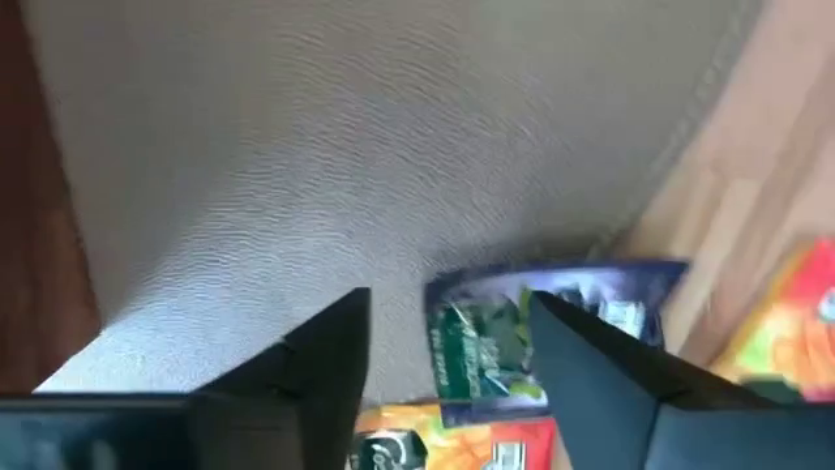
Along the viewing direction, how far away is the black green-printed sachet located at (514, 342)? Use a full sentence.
In this image, the depth of the black green-printed sachet located at (514, 342) is roughly 12.7 cm.
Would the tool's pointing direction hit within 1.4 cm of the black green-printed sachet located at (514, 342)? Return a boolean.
false
